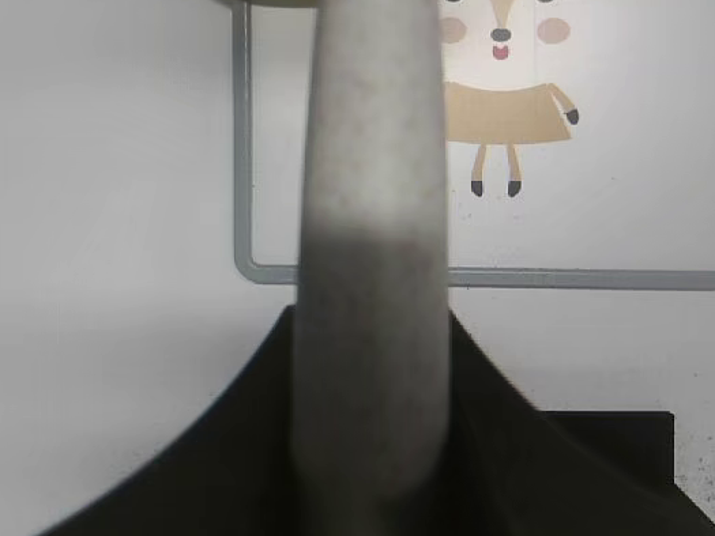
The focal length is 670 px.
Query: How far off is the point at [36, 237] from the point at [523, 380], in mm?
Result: 226 millimetres
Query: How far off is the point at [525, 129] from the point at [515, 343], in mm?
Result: 94 millimetres
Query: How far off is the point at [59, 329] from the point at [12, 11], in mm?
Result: 141 millimetres
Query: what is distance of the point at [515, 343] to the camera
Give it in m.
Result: 0.298 metres
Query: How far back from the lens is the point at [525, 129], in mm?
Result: 279 millimetres
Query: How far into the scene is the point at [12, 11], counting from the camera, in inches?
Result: 11.4 inches
